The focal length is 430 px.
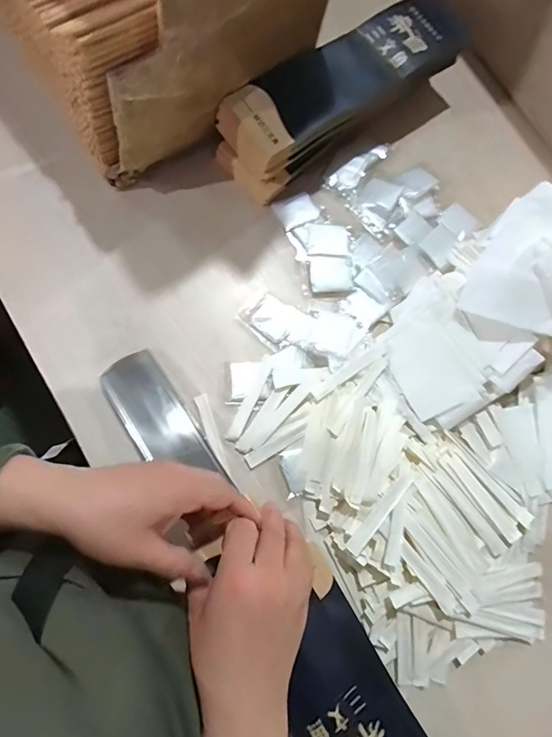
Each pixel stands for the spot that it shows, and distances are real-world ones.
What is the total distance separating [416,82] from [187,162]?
0.266 meters

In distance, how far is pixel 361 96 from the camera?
46.1cm

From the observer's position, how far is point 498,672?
414mm

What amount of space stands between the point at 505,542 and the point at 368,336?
230mm

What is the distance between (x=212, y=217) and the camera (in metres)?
0.474

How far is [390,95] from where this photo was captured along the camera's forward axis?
1.577 feet

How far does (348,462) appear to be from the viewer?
396mm

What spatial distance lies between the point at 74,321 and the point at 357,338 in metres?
0.279

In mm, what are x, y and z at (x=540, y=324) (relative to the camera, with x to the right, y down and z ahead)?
(234, -38, 396)

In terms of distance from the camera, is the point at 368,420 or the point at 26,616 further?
the point at 368,420

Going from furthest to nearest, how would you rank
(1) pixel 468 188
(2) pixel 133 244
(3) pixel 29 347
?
(1) pixel 468 188
(2) pixel 133 244
(3) pixel 29 347

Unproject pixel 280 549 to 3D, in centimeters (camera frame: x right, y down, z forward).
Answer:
(0.3, 13.8, 32.0)

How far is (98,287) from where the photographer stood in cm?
43.4

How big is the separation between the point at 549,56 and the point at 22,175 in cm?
59.2

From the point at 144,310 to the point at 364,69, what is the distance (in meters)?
0.330

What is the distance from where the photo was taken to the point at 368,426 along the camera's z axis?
40.6 cm

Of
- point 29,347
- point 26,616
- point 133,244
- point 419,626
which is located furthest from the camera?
point 133,244

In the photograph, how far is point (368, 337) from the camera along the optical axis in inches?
17.34

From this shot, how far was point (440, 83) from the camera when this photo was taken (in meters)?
0.528

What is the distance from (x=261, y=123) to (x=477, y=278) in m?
0.250

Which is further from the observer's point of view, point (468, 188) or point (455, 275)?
point (468, 188)

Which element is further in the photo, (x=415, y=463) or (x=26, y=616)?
(x=415, y=463)

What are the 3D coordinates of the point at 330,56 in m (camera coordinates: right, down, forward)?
(0.054, -0.313, 0.461)
